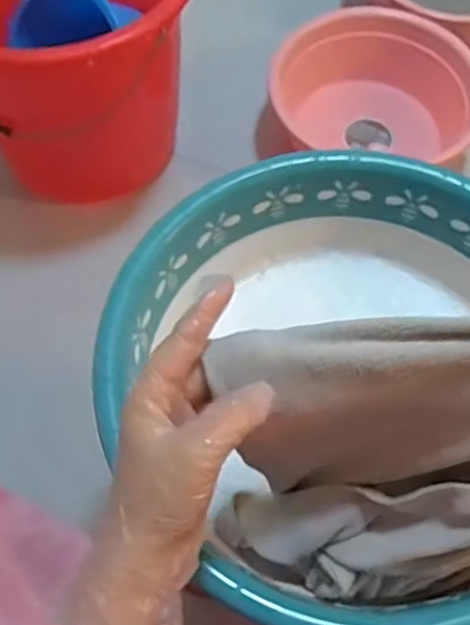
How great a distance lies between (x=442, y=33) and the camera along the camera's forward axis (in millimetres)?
1040

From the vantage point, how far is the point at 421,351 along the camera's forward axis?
35.9 cm

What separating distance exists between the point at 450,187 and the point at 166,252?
0.766 ft

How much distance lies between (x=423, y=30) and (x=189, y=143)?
1132mm

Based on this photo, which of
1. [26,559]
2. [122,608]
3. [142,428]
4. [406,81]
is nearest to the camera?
[122,608]

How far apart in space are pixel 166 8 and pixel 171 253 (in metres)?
0.365

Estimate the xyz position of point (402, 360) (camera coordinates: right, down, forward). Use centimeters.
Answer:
(8.7, 2.5, 36.1)

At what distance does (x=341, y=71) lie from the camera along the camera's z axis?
1.078 meters

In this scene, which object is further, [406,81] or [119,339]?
[406,81]

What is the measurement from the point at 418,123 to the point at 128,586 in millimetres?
937

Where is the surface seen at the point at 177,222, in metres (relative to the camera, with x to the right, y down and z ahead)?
(-0.044, -0.069, 0.545)

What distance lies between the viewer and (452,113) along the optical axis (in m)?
1.062

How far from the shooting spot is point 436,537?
413mm

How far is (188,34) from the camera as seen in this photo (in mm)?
1980

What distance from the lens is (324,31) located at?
104.1 cm

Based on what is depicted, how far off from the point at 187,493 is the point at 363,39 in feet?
2.978

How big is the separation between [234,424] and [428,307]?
1.013ft

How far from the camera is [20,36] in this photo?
95.5cm

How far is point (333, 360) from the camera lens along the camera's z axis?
36.3 centimetres

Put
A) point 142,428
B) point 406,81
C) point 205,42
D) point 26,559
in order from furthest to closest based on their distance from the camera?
point 205,42 → point 406,81 → point 26,559 → point 142,428

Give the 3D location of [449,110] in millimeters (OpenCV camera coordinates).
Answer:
(321, -299, 1062)

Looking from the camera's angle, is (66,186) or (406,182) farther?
(66,186)

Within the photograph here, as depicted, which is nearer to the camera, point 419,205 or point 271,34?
point 419,205
